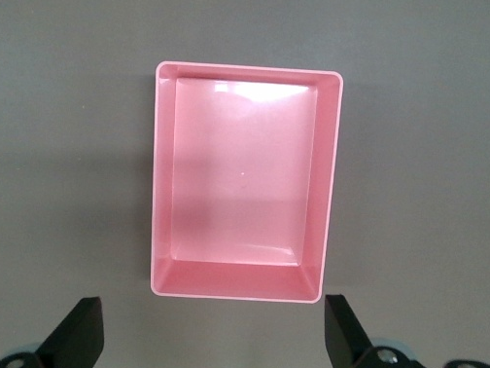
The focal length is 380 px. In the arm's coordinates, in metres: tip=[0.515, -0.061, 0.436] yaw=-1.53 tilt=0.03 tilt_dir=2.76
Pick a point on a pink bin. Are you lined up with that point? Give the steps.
Pink bin: pixel (241, 173)
Spot straight below the gripper: (232, 162)
Offset right in the picture ≈ 0.014 m
Offset up in the picture ≈ -0.019 m
Picture right, in the arm's axes = (cos(yaw), sin(yaw)) = (cos(-1.53), sin(-1.53)) = (0.041, -0.999)
Picture up, in the arm's axes = (-sin(yaw), cos(yaw)) = (0.999, 0.041)
Move = offset right × picture right + offset up × picture up = 0.014 × (0.041, -0.999) + (-0.019) × (0.999, 0.041) = (-0.018, -0.015) m
Target = tip + move = (0.515, -0.061) + (-0.018, -0.015) = (0.497, -0.076) m
Distance to move = √((-0.018)² + (-0.015)²) = 0.023 m
Lined up (within 0.02 m)? 0.023 ≥ 0.02, so no
